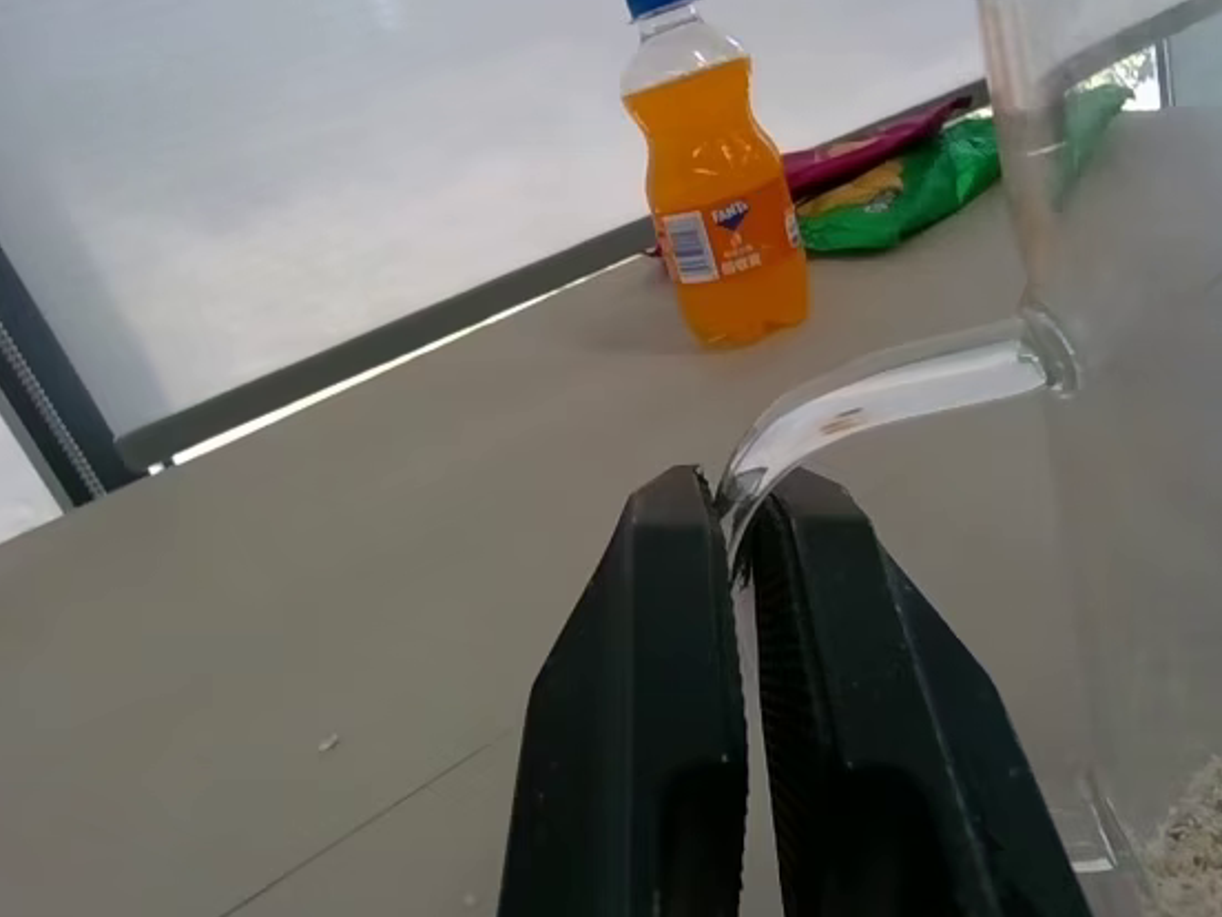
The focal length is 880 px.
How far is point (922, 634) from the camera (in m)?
0.069
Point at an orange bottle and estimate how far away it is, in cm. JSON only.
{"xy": [718, 198], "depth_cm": 37.3}
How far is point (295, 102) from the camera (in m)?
0.645
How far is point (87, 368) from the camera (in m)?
0.617
